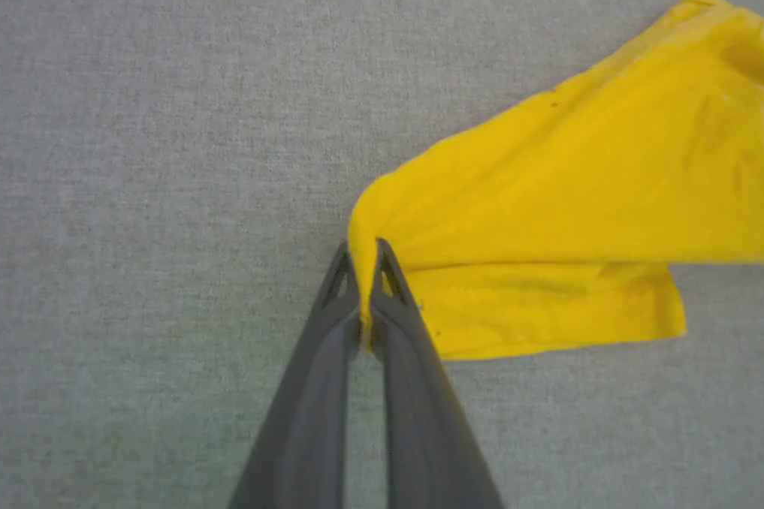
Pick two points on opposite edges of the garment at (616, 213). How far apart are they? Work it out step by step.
Physical size ≈ 10.1 cm
Endpoints: (561, 85), (669, 336)
Size in the image = √((669 − 561)² + (336 − 85)²) = 273 px
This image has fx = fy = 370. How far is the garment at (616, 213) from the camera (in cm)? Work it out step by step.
Distance from the camera = focal length × physical size ÷ size in the image = 370 × 10.1 ÷ 273 = 13.7 cm
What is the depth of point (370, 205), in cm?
12.1
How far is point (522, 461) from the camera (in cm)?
10.8
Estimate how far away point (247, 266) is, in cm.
11.3
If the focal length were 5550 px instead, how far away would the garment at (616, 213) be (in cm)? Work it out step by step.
Distance from the camera = focal length × physical size ÷ size in the image = 5550 × 10.1 ÷ 273 = 205.3 cm
